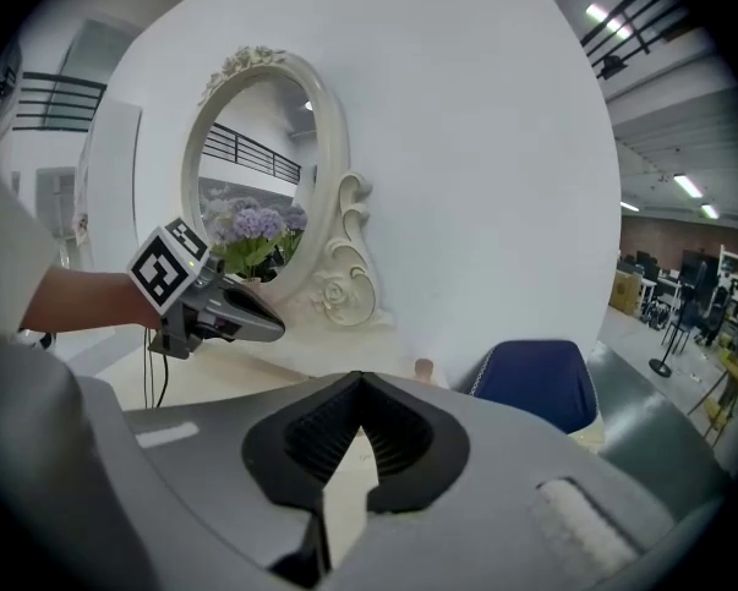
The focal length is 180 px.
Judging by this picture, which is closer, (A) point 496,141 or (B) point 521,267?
(A) point 496,141

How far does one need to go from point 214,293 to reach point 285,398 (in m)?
0.187

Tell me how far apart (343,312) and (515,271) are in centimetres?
38.9

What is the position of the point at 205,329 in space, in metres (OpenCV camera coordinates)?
(-0.196, 0.044, 0.177)

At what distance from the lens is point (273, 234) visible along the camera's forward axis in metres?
0.248

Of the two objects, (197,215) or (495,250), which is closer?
(495,250)

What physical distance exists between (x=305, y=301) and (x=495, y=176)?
472 mm

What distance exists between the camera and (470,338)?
0.413 meters

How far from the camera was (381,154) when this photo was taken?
28.9 cm

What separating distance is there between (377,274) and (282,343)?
25.3 cm

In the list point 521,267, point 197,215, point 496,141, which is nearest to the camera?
point 496,141

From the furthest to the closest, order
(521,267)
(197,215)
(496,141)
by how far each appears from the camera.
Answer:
(197,215), (521,267), (496,141)

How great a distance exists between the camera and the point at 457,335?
415mm

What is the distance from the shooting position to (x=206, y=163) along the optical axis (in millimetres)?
339

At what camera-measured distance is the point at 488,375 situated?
0.384 meters

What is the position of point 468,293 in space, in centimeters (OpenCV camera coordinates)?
(21.6, -0.4, 37.7)

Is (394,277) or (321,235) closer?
(321,235)

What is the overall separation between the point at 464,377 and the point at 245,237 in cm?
59.3

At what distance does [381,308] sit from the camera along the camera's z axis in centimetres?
40.7

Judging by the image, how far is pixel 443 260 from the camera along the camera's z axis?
36.1 centimetres

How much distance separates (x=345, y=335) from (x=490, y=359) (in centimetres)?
35.1

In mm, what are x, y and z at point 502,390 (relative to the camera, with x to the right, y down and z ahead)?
(321, 233, 369)

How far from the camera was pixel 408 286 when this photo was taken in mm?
391
